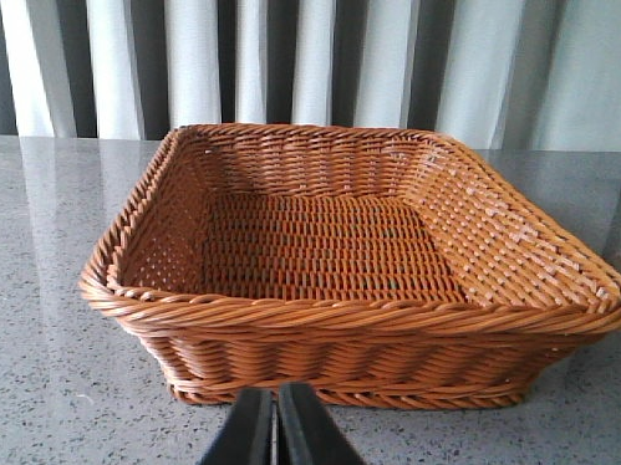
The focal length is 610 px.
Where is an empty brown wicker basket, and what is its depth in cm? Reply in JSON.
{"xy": [361, 312], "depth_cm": 23.9}
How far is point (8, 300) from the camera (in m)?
0.375
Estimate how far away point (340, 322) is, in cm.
23.7
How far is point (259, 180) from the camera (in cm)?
53.6
